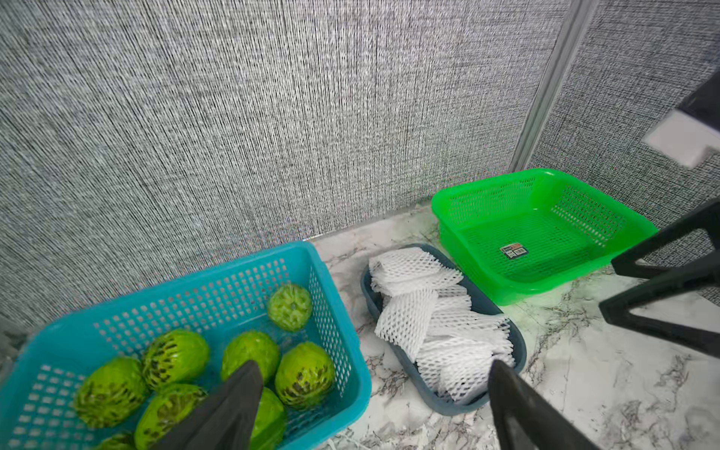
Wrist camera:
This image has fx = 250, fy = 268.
How far forward, along the gripper's axis, is the green custard apple at column 113, row 391 from the tips of the jaws?
0.120 m.
Align with the blue basket at column 211, row 302: left or right?
Left.
After a 0.4 m push forward along its pointing axis, is the end effector still shy of the blue basket at column 211, row 302? Answer yes or no.
No.
Say the move that gets the fingers lined up with the green custard apple at column 113, row 391.
Left 0.298 m / down 0.203 m.
